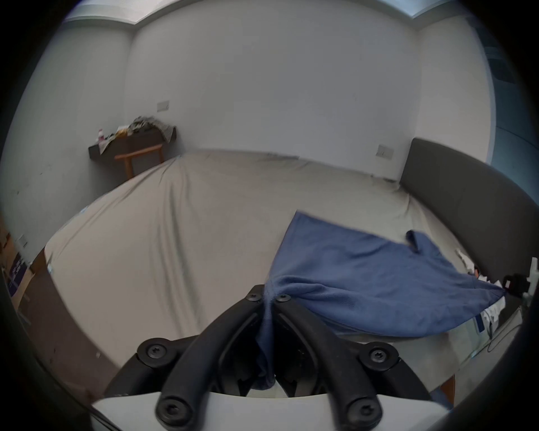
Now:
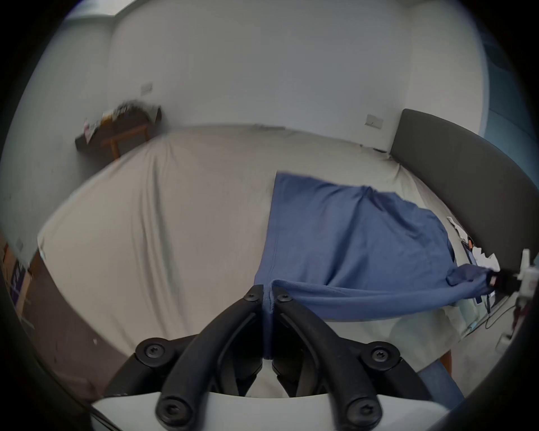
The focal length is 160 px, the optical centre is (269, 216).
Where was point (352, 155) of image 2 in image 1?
[364, 189]
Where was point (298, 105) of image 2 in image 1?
[311, 134]
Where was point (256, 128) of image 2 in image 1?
[271, 159]
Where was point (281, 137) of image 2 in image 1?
[296, 171]
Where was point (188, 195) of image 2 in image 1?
[208, 236]
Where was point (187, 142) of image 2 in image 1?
[203, 172]
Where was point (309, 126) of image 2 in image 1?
[321, 155]
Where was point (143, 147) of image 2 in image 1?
[159, 171]
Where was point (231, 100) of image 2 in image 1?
[246, 126]
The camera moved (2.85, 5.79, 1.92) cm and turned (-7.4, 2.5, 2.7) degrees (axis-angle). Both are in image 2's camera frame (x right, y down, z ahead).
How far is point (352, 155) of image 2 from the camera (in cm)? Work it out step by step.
In image 1: (364, 189)
Lens distortion: too large to triangulate
Depth ≈ 74.4 cm
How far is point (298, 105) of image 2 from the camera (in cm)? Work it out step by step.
In image 1: (311, 134)
Lens distortion: too large to triangulate
Depth ≈ 109.8 cm
